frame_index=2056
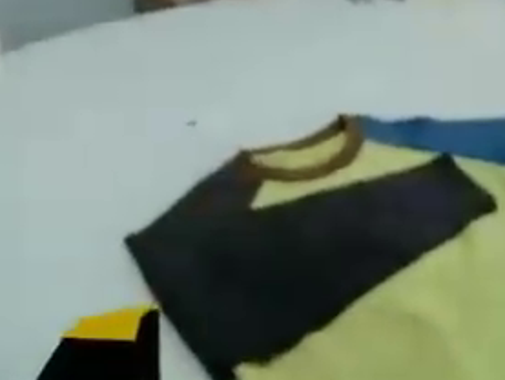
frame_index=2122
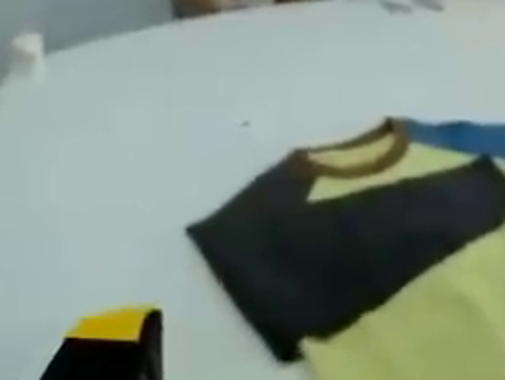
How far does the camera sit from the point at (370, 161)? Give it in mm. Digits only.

386

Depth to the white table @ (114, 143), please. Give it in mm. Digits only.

486

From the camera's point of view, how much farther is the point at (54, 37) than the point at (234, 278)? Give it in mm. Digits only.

1819

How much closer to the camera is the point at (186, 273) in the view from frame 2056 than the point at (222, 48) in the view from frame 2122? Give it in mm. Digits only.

442

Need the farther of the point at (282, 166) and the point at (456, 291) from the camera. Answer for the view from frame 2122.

point at (282, 166)

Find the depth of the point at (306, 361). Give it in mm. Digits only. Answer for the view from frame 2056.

223

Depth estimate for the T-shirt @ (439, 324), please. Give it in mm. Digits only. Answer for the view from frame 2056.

225

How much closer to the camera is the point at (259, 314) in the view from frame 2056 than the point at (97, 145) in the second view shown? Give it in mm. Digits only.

240

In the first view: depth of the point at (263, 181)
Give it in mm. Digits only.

358

